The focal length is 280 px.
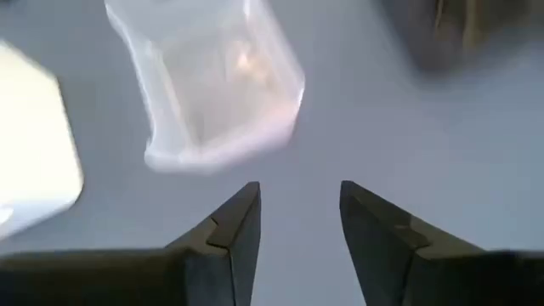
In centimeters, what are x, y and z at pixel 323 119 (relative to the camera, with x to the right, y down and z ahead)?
(5.7, -3.8, 30.1)

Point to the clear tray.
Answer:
[212,85]

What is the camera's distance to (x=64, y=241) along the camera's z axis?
299mm

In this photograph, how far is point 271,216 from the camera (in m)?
0.28

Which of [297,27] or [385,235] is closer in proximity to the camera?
[385,235]

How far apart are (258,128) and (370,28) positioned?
0.580 ft

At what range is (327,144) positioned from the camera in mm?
293

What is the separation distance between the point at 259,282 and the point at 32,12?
1.571ft

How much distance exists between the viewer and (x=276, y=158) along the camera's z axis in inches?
11.63

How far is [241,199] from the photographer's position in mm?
89

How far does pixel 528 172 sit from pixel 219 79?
330mm

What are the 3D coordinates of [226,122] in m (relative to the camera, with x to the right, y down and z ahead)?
(-0.050, -0.035, 0.312)

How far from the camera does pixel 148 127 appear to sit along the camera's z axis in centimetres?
32.4

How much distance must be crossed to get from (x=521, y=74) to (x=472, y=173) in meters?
0.12

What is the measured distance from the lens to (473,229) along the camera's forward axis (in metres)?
0.26

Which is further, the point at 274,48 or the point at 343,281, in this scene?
the point at 274,48

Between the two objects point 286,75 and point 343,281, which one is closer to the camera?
point 343,281

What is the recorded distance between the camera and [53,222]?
30.6 centimetres
